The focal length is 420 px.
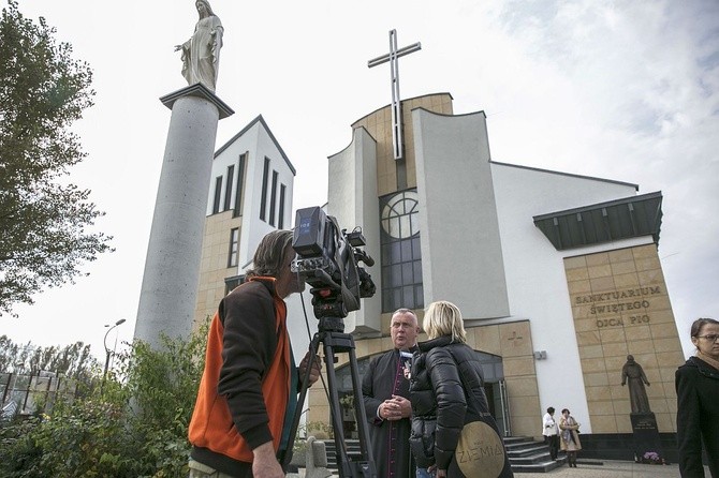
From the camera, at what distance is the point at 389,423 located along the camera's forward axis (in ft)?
9.60

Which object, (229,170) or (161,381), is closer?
(161,381)

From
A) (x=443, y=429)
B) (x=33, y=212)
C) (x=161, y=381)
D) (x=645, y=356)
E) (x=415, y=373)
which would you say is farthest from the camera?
(x=645, y=356)

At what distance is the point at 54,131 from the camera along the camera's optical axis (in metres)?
10.2

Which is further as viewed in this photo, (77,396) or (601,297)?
(601,297)

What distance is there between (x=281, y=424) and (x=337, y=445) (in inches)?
11.6

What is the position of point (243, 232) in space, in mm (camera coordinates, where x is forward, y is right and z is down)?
(23922, -6648, -398)

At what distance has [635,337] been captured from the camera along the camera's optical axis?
12.7 m

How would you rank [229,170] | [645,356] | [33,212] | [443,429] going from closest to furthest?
[443,429] < [33,212] < [645,356] < [229,170]

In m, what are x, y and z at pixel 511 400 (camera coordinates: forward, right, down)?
(13.82, 5.01, 5.33)

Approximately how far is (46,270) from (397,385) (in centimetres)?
1112

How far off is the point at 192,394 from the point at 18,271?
844 centimetres

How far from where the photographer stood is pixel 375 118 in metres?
20.7

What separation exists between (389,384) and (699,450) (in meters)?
1.91

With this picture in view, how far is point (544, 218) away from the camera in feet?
48.6

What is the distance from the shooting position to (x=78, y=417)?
4895mm

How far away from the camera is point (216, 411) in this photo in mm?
1451

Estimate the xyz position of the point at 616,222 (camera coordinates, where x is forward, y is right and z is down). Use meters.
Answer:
(13.94, 8.55, -0.55)

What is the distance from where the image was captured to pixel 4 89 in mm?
9055

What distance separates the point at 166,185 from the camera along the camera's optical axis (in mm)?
7090

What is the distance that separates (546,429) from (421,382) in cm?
1101

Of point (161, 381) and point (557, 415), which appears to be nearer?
point (161, 381)

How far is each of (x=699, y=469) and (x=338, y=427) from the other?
7.33 feet
